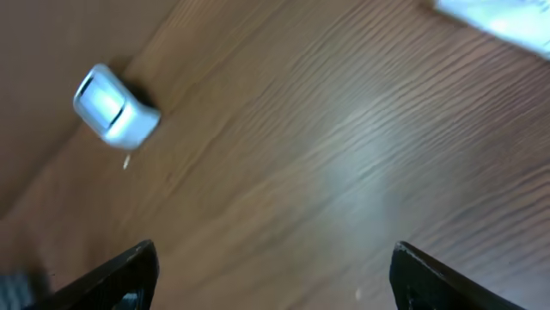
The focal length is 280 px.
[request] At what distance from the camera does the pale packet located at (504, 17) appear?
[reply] about 11.8 inches
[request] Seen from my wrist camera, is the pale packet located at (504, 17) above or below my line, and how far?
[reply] 3.2 inches up
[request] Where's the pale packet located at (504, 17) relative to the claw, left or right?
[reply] right
